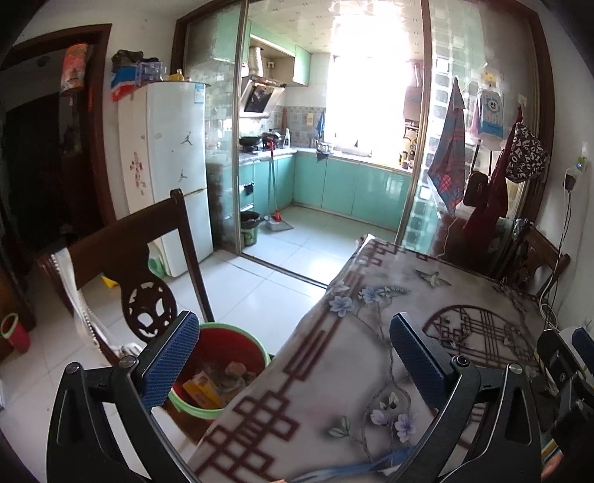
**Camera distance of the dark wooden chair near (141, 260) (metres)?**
Approximately 0.470 metres

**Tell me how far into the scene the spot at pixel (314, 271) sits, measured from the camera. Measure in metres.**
Approximately 1.851 metres

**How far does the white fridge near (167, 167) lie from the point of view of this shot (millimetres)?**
Approximately 1302 millimetres

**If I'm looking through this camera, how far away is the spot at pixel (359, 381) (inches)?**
Approximately 13.2 inches

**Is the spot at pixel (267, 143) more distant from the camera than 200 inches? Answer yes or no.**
No

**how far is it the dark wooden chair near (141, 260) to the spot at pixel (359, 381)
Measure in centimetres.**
Approximately 54.3 centimetres

